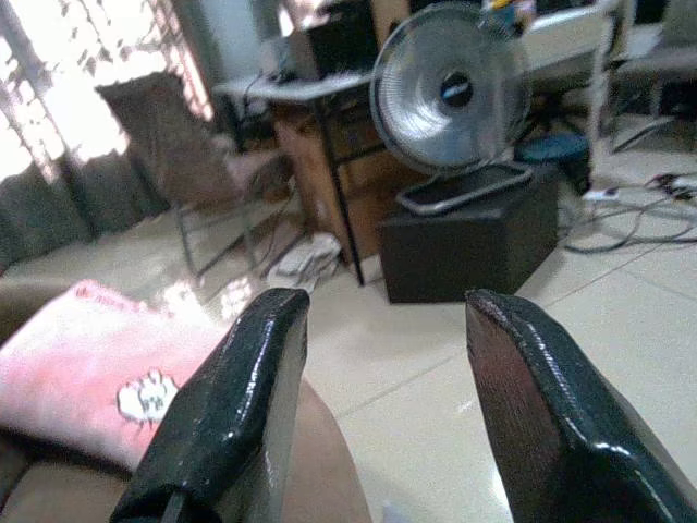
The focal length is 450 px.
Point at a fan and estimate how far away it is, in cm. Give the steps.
Position in the image: (449, 86)
Endpoints: (376, 127), (527, 81)
Span in pixels = √((527 − 376)² + (127 − 81)²) = 158 px
Real span ≈ 40.6 cm
Depth = focal length × real span / span in pixels = 450 × 40.6 / 158 = 115.6 cm
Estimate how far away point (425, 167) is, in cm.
119.3
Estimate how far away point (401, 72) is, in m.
1.133
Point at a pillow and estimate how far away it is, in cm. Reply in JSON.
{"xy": [93, 371], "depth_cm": 58.5}
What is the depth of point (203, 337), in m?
0.645
